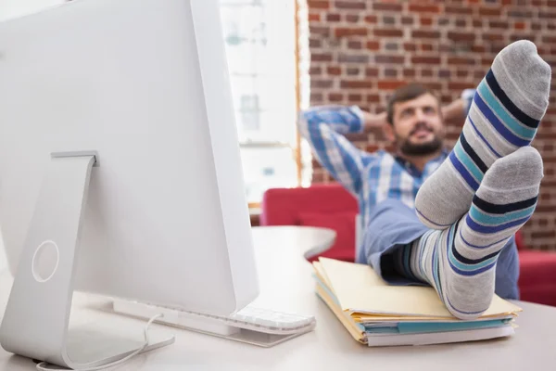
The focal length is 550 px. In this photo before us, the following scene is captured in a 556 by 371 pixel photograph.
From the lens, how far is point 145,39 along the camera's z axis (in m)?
0.58

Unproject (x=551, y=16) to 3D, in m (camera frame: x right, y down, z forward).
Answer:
(1.89, -1.17, 3.79)

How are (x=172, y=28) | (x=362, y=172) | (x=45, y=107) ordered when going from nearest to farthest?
(x=172, y=28) → (x=45, y=107) → (x=362, y=172)

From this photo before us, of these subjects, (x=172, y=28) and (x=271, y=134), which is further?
(x=271, y=134)

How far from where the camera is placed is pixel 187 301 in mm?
622

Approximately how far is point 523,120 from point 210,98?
381mm

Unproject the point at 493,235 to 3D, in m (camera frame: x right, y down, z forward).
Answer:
(0.25, 0.06, 0.64)

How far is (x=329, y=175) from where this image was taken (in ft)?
11.6

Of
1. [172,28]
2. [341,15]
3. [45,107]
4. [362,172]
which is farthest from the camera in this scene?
[341,15]

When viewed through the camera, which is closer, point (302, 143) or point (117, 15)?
point (117, 15)

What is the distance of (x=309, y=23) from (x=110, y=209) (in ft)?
10.1

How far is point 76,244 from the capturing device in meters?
0.64

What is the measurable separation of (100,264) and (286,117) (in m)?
3.03

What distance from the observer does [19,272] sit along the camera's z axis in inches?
27.0

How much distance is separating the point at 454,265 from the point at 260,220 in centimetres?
259

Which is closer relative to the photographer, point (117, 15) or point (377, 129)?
point (117, 15)

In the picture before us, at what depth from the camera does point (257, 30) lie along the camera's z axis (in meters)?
3.61

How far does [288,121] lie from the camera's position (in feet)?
12.0

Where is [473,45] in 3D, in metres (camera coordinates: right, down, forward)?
(1.34, -0.95, 3.74)

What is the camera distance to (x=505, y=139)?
67 cm

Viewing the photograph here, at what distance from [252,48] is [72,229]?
10.2 ft

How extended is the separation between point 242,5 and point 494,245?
3248 mm

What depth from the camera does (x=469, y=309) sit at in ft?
2.26
